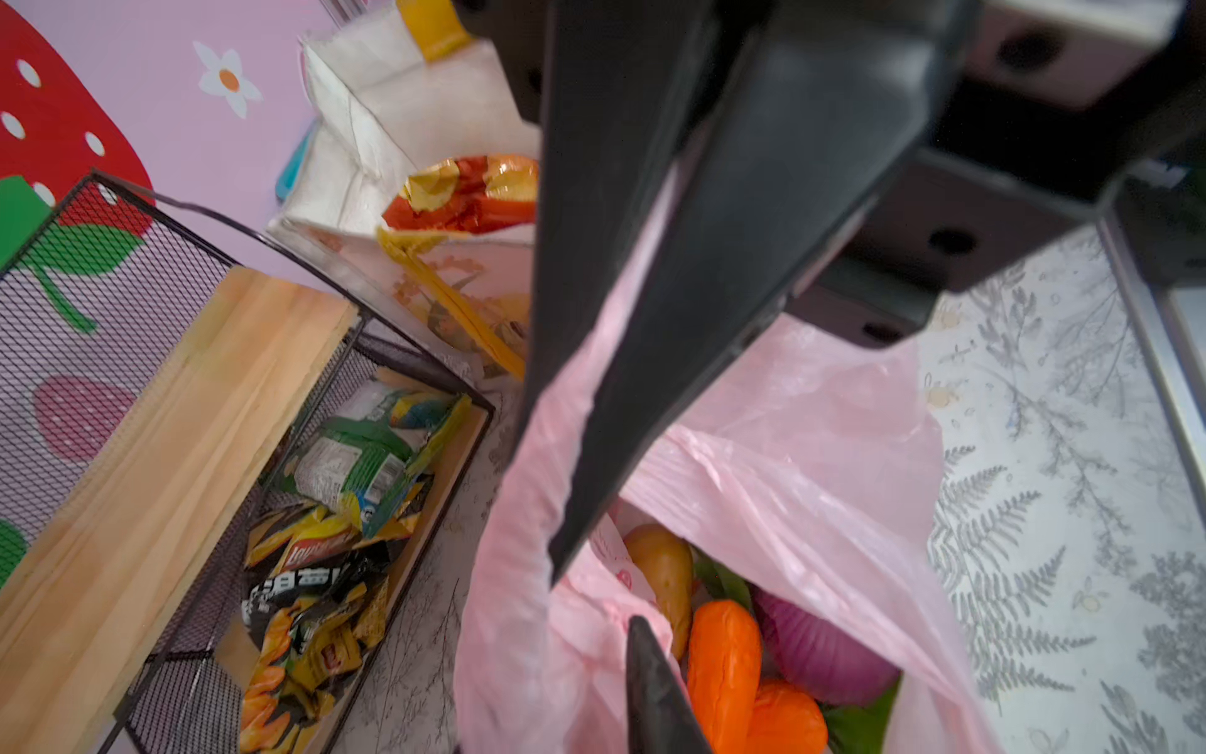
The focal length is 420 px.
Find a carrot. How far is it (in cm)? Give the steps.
Pixel: (789, 729)
Opposite edges: (752, 716), (822, 716)
Span in the image = 822 - 752 = 70 px
True span ≈ 3.4 cm
Distance = focal length * true span / span in the image = 420 * 3.4 / 70 = 20.4 cm
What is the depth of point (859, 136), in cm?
4.4
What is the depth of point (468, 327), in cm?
23.9
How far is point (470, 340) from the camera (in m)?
0.344
